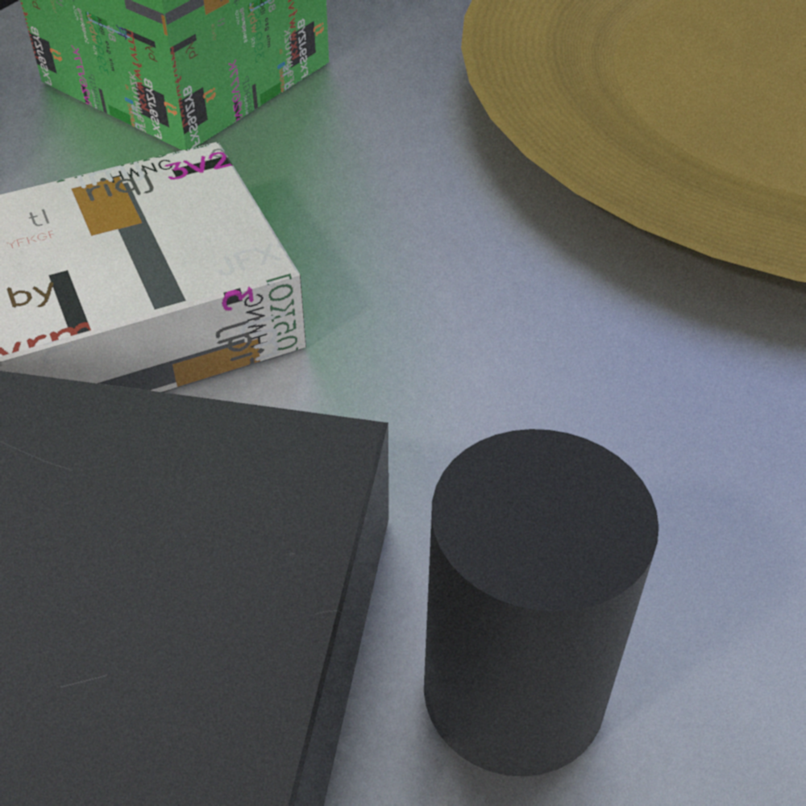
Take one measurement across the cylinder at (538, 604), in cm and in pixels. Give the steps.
Physical size ≈ 3.6 cm
Edges: (428, 571), (629, 632)
Size in pixels = √((629 - 428)² + (632 - 571)²) = 210 px
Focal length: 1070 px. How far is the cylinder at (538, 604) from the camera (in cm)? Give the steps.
Distance = focal length × physical size / size in pixels = 1070 × 3.6 / 210 = 18.3 cm
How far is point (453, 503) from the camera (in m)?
0.181
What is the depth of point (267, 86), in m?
0.372
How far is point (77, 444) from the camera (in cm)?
22.1
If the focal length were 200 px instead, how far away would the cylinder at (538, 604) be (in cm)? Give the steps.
Distance = focal length × physical size / size in pixels = 200 × 3.6 / 210 = 3.4 cm
